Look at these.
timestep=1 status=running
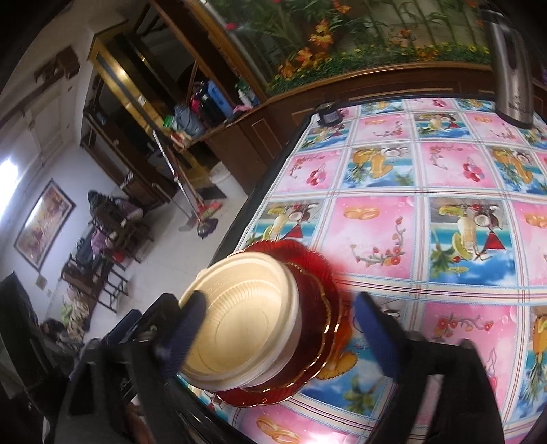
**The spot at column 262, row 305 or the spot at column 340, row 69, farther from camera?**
That's the spot at column 340, row 69.

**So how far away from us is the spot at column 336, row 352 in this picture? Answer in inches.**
7.4 in, roughly.

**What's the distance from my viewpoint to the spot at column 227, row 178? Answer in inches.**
Looks like 73.2 in.

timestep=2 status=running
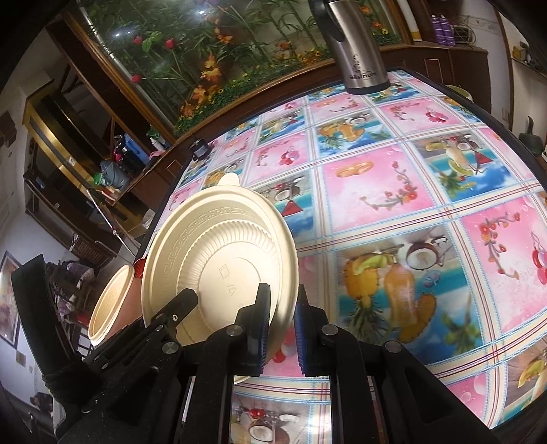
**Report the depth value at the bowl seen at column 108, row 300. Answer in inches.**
About 10.8 in.

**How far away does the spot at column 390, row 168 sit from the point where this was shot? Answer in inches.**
About 9.3 in.

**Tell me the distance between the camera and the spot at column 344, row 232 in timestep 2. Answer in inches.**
The spot at column 344, row 232 in timestep 2 sits about 8.6 in away.

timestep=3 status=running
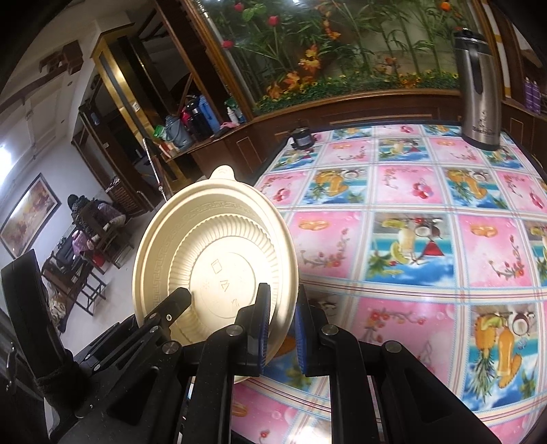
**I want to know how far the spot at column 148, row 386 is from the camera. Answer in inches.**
About 2.0 in from the camera.

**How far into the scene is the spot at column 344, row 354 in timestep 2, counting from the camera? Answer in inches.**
2.5 in or so.

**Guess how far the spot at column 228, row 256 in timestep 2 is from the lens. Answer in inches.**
It's about 7.0 in away.

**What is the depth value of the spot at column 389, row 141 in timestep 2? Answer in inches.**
10.4 in.

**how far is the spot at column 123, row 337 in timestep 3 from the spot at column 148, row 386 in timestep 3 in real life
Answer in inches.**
approx 5.0 in

